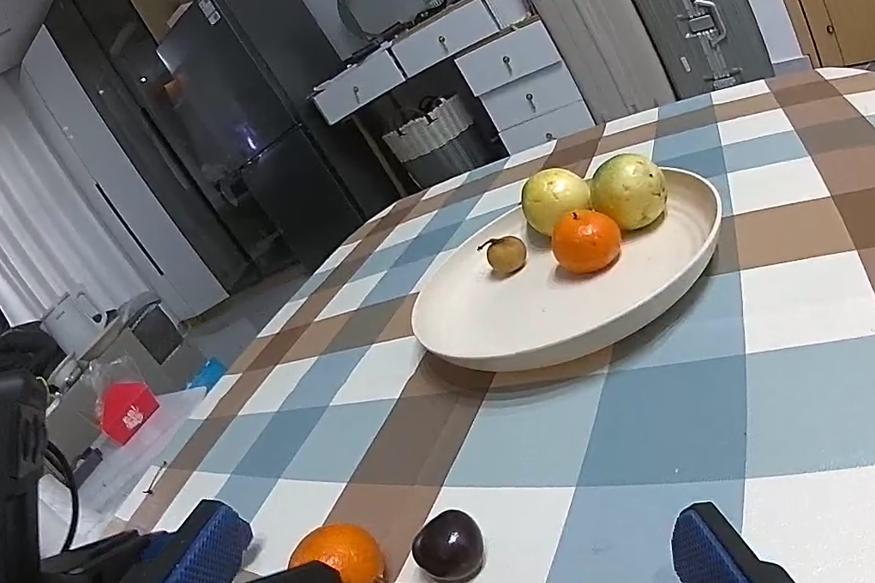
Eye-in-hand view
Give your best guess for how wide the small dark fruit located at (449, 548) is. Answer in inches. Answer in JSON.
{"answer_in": 1.0}
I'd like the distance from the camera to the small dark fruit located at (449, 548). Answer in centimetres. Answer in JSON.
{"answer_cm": 18.0}
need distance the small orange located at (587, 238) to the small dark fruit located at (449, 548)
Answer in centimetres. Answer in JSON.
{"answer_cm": 19.1}
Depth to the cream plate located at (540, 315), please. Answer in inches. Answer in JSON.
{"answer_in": 11.9}
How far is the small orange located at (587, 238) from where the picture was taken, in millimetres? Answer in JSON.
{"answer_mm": 289}
